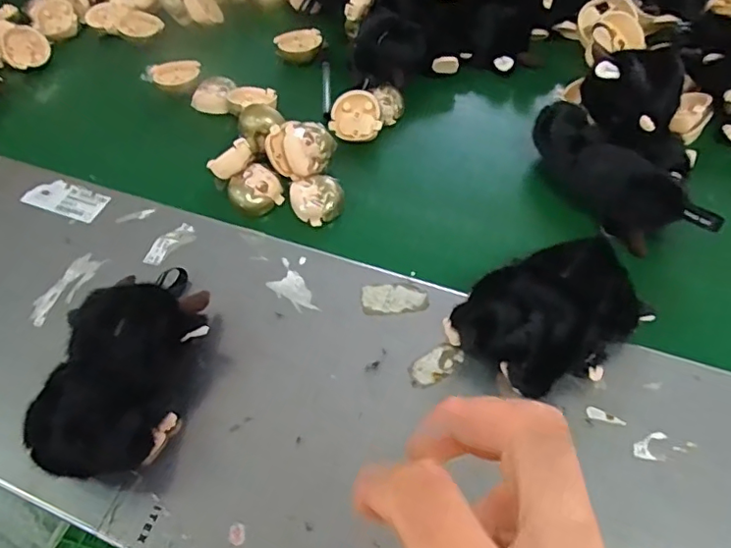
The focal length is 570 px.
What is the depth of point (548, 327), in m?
0.35
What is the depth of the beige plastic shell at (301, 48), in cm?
63.2
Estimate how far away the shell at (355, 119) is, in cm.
54.4
